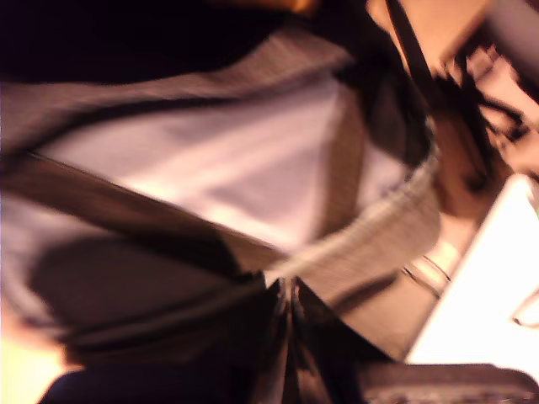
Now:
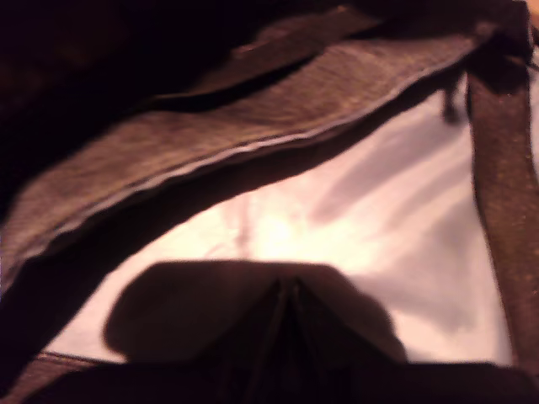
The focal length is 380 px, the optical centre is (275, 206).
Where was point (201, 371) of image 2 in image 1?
on the gripper
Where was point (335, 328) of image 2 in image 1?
on the gripper
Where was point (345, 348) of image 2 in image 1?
on the gripper
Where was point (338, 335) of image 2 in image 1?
on the gripper
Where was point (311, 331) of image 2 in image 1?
on the gripper
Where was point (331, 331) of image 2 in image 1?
on the gripper
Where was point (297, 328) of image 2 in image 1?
on the gripper
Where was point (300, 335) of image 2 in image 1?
on the gripper
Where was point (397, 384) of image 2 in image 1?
on the gripper
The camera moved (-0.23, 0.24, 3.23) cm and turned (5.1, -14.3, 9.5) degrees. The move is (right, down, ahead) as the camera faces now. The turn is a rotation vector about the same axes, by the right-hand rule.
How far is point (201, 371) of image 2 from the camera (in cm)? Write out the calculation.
Match in image 1: it moves with the camera, so can't triangulate
Depth by eye ~ 5.7 cm
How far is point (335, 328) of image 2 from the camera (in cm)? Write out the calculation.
Match in image 1: it moves with the camera, so can't triangulate
Depth by eye ~ 9.3 cm
